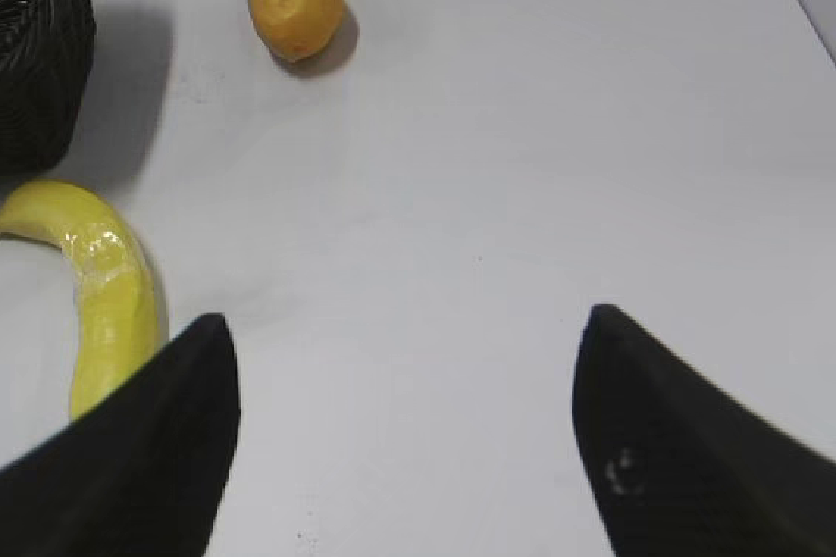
Compared with the fingertips, the black basket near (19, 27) sits off to the side by 197 mm to the left.
The fingertips would come level with the black basket after a forward move of 292 mm.
